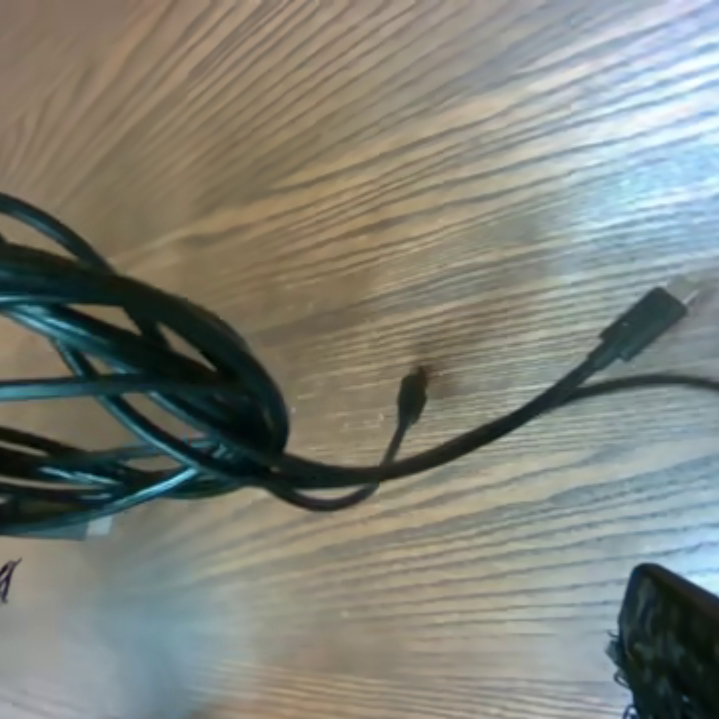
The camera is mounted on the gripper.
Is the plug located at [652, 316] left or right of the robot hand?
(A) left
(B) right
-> B
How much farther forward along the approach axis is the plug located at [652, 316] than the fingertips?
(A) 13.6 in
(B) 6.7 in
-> B
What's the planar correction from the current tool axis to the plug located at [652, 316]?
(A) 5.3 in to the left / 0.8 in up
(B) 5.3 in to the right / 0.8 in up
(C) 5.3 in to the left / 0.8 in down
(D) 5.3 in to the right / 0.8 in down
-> D
